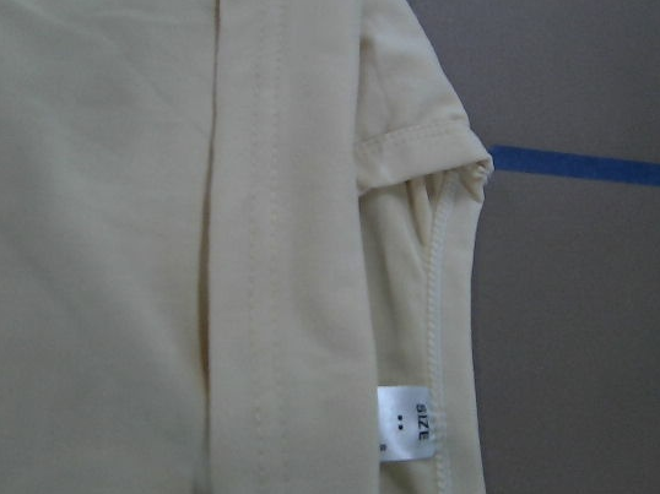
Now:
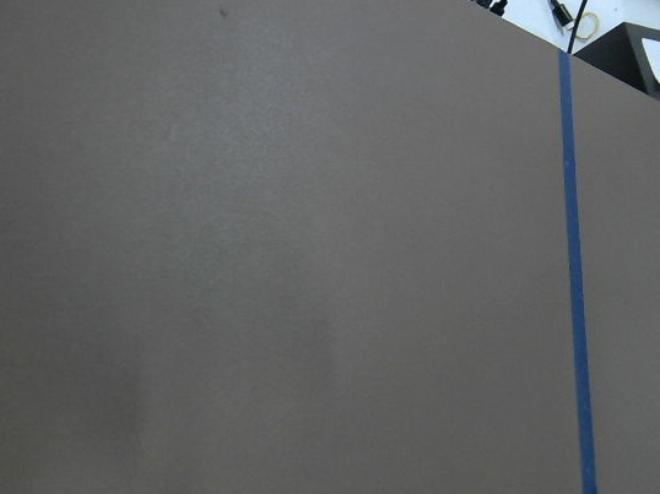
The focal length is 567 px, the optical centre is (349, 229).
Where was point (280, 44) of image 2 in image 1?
out of view
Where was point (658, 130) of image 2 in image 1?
out of view
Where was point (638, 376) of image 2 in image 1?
out of view
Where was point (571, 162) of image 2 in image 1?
out of view
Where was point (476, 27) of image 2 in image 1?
out of view
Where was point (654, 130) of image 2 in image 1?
out of view
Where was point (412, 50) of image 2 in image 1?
out of view
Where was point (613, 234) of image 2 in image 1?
out of view
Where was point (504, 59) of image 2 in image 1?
out of view
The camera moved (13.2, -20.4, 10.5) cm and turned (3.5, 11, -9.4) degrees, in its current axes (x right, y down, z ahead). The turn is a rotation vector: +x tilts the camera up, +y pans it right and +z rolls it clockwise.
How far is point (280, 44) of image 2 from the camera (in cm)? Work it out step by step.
Match in image 1: out of view, so can't triangulate
Depth by eye ≈ 25.4 cm
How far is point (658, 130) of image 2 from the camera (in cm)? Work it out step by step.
Match in image 1: out of view, so can't triangulate
Depth by eye ≈ 39.8 cm
